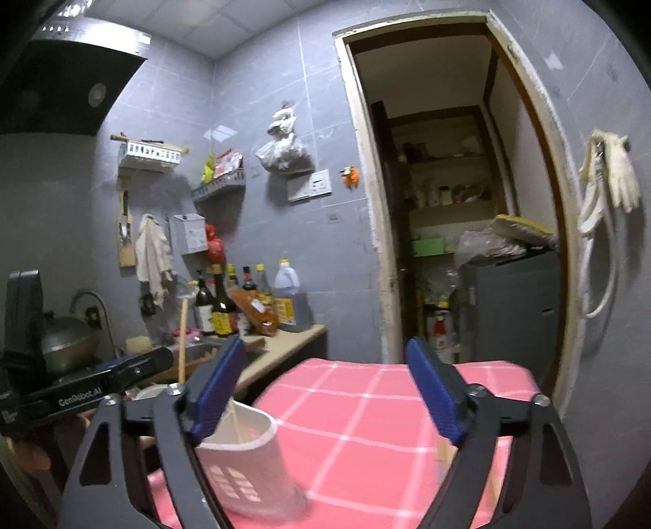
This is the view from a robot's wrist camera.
- depth to pixel (407, 81): 139.8 cm
- pixel (229, 326) z distance from camera: 83.2 cm
- range delta pixel (433, 90) minus pixel (281, 191): 57.4 cm
- depth to pixel (160, 158): 71.8 cm
- pixel (217, 447) to pixel (160, 158) straight line: 95.3 cm
